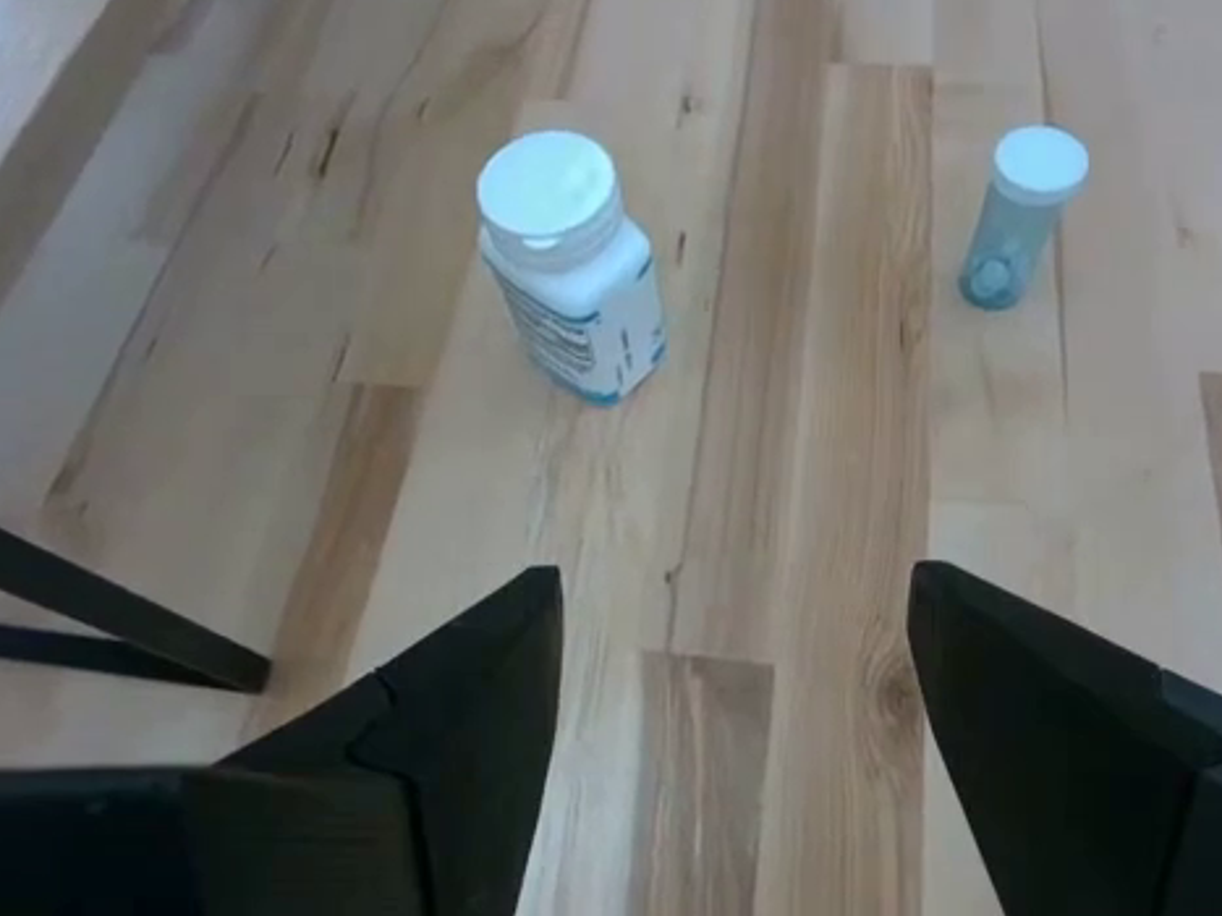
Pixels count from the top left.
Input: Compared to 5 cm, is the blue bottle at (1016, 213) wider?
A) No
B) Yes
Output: A
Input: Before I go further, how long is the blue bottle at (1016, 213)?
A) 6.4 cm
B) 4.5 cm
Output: A
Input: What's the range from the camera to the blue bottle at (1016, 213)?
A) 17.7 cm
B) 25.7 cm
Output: B
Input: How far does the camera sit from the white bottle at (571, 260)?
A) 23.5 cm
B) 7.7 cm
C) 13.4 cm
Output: A
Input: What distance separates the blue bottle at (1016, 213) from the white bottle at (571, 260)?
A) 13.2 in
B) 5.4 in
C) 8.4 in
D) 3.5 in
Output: B
